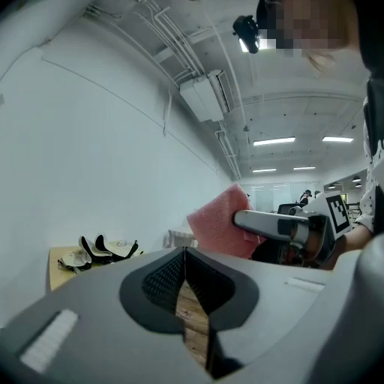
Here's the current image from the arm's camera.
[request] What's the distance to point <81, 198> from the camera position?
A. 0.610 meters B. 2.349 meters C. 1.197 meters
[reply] A
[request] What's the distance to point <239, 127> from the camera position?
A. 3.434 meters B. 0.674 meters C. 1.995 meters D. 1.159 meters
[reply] A
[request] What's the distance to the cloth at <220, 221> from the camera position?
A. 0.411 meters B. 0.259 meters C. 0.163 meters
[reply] C
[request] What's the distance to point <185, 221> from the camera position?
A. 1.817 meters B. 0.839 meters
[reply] A
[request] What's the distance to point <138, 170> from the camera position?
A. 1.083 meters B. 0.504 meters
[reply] A
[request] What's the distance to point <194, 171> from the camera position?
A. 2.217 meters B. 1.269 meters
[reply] A
